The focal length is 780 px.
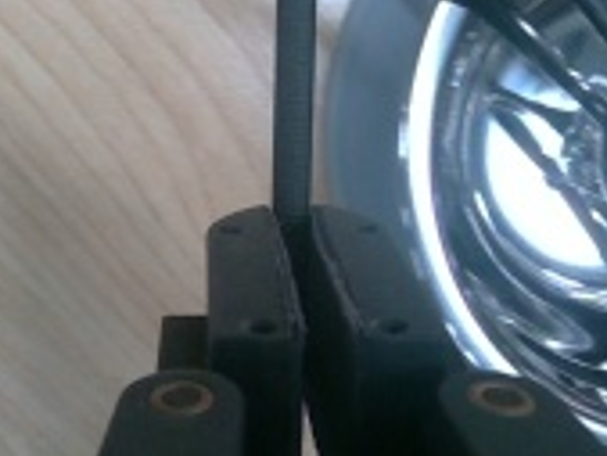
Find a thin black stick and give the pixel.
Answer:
[296,16]

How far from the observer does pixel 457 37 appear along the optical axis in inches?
6.24

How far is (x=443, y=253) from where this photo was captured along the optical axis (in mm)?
165

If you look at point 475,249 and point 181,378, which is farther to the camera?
point 475,249

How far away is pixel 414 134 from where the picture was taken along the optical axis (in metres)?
0.160

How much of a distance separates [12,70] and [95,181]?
3.6 cm

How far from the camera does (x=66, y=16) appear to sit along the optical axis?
195mm

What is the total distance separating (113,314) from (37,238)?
0.094 feet

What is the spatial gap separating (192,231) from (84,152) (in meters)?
0.035

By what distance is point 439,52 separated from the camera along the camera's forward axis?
15.8 cm

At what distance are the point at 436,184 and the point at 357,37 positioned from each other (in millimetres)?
58

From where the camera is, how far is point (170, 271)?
0.208 m

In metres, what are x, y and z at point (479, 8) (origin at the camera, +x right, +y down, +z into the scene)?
(0.034, -0.043, 0.158)

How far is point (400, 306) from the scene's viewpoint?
0.082m

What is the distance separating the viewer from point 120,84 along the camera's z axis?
7.83 inches

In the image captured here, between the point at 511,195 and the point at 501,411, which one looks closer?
the point at 501,411

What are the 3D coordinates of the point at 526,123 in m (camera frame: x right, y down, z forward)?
(0.057, -0.027, 0.208)
